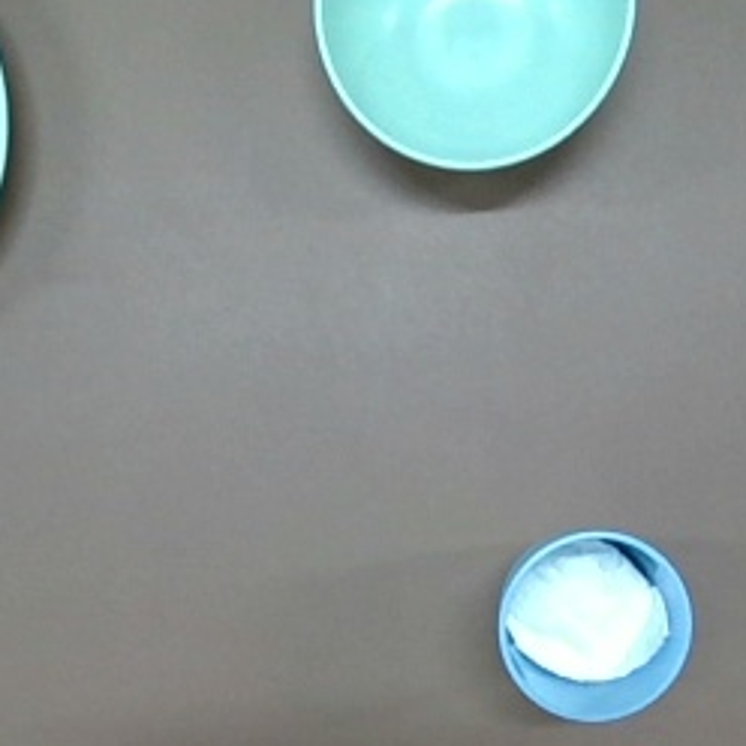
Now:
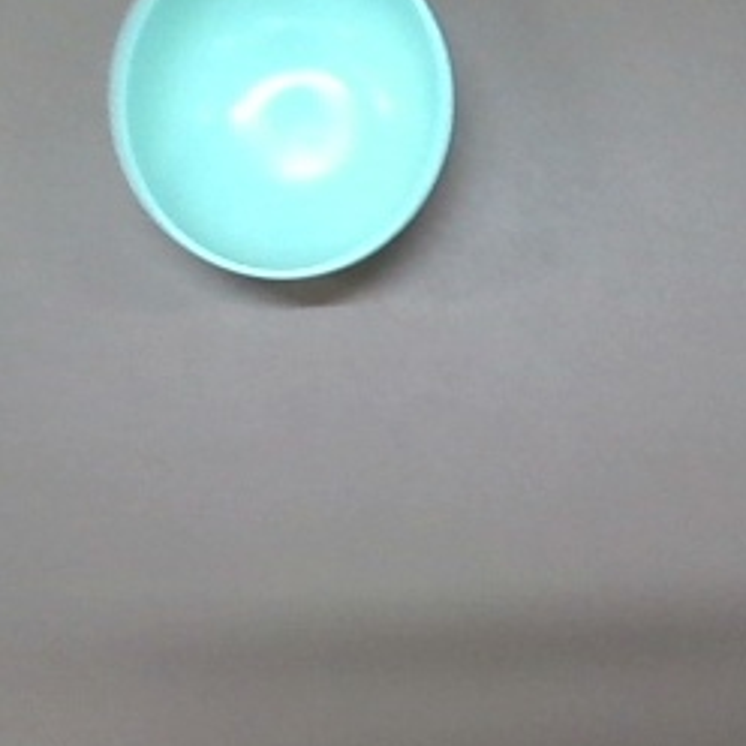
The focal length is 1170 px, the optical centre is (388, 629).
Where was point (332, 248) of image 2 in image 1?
[507, 144]
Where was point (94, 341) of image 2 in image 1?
[272, 246]
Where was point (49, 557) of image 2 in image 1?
[223, 457]
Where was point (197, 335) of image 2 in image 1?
[371, 239]
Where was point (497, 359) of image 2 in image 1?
[659, 259]
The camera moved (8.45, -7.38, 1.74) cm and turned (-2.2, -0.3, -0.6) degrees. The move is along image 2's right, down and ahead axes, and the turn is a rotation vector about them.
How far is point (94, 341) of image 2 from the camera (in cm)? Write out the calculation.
In image 1: (272, 246)
Lens distortion: small
With the camera's turn undone = (272, 246) rotated by (2.2, 0.3, 0.6) degrees = (281, 195)
Disparity in x = 281 − 94 = 187 px
Pixels from centre = 281 − 388 = -107 px
Depth = (focal length × move right − pixels from centre × move ahead) ÷ disparity = (1170 × 8.45 − (-107) × 1.74) ÷ 187 = (9886.5 − (-186.18)) ÷ 187 = 10072.68 ÷ 187 = 53.9 cm
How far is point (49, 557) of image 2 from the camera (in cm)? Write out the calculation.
In image 1: (223, 457)
Lens distortion: small
With the camera's turn undone = (223, 457) rotated by (2.2, 0.3, 0.6) degrees = (230, 409)
Disparity in x = 230 − 49 = 181 px
Pixels from centre = 230 − 388 = -158 px
Depth = (focal length × move right − pixels from centre × move ahead) ÷ disparity = (1170 × 8.45 − (-158) × 1.74) ÷ 181 = (9886.5 − (-274.92)) ÷ 181 = 10161.42 ÷ 181 = 56.1 cm
